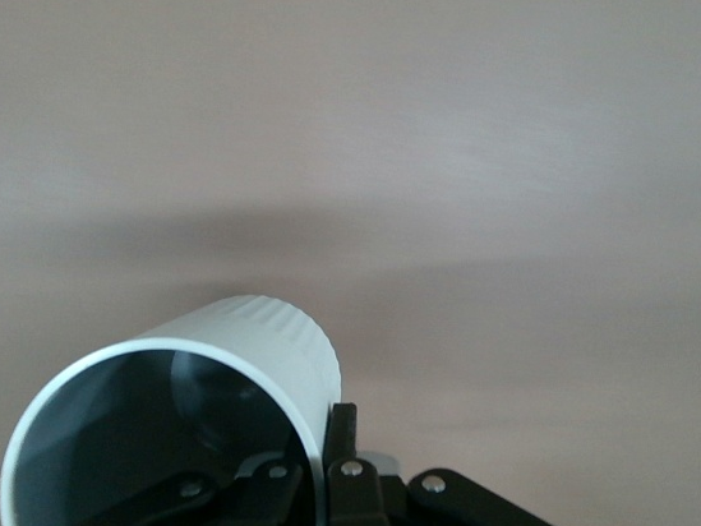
Please identify which of the cup @ (x=222, y=351) and the point at (x=553, y=49) is nearest the camera.
The cup @ (x=222, y=351) is closest.

Compute the norm of the vector from the cup @ (x=222, y=351) to the point at (x=46, y=487). I need it in m. A rough figure will do.
Best guess: 0.06 meters.

The point at (x=433, y=224) or the point at (x=370, y=517): which one is farther away from the camera?
The point at (x=433, y=224) is further.

Quick one: the point at (x=475, y=418) nearer the lens than the point at (x=46, y=487)? Return a boolean.
false

camera to the point at (x=70, y=244) distance pls
I need it in m. A rough figure will do.
0.30 meters.

The point at (x=15, y=102) is how far from the camera in m? A rough figure will do.
It's about 0.29 meters away.

